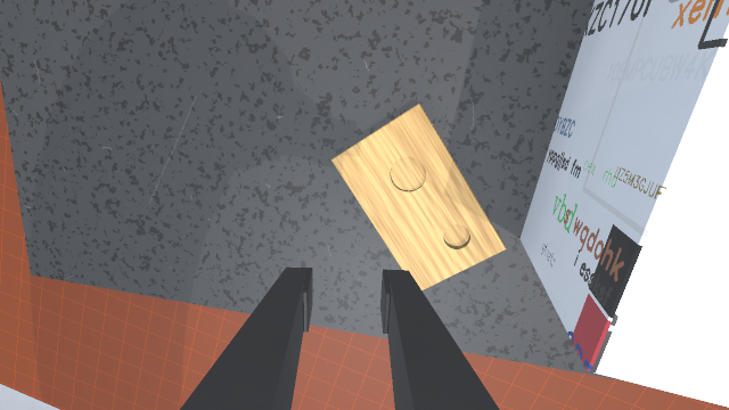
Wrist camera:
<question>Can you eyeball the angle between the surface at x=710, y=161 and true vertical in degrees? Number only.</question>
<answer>90</answer>
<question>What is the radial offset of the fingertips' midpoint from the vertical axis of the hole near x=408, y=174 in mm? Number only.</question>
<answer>22</answer>
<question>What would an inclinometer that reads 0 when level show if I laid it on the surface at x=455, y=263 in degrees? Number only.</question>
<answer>0</answer>
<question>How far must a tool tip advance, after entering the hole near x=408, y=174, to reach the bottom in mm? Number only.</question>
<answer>3</answer>
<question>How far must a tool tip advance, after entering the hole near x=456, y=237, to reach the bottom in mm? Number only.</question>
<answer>5</answer>
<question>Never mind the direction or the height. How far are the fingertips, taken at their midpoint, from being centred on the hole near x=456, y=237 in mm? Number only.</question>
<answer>44</answer>
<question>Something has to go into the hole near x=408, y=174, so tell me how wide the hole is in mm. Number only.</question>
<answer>20</answer>
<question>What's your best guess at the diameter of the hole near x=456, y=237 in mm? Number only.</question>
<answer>15</answer>
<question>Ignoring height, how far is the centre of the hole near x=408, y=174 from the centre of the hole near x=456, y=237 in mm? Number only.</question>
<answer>45</answer>
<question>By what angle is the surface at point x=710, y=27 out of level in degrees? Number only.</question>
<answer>90</answer>
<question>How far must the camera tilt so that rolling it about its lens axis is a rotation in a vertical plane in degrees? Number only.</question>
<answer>71</answer>
